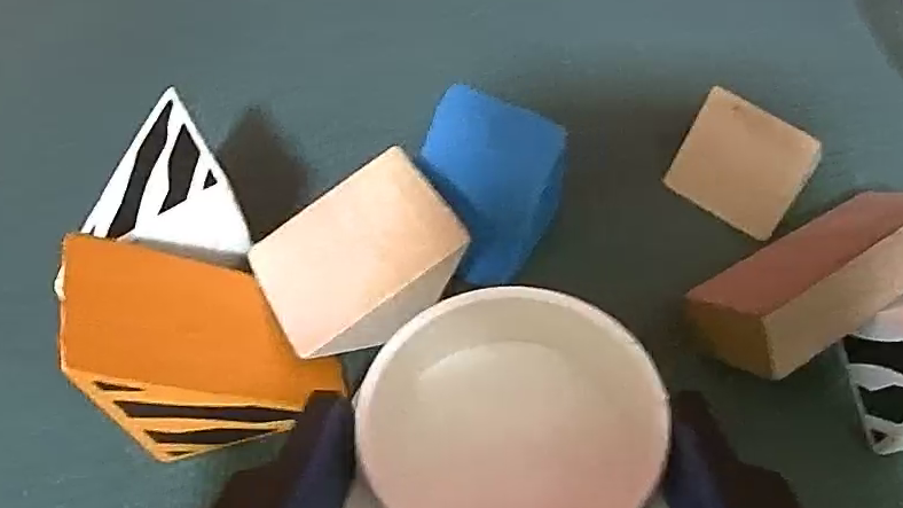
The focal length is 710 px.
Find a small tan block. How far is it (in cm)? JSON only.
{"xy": [745, 163], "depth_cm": 15.9}
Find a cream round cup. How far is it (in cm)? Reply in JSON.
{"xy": [516, 416], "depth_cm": 11.0}
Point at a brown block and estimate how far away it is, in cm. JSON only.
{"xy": [802, 292], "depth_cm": 11.7}
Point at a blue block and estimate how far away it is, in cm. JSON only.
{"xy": [491, 157], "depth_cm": 14.7}
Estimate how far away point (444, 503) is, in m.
0.100
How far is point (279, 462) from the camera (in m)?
0.093
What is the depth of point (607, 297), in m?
0.150
